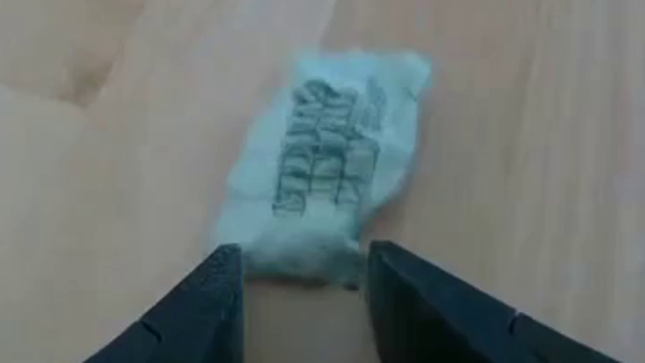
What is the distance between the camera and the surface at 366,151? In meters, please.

0.117

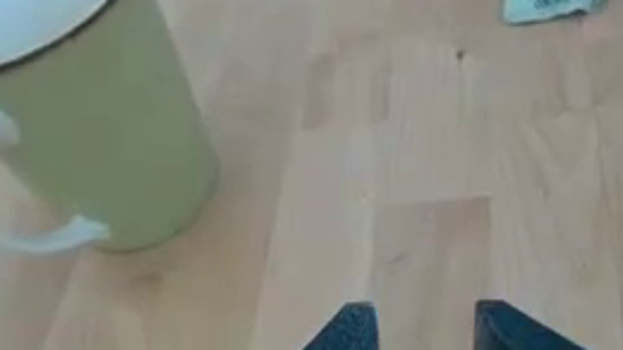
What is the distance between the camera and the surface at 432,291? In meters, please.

0.298

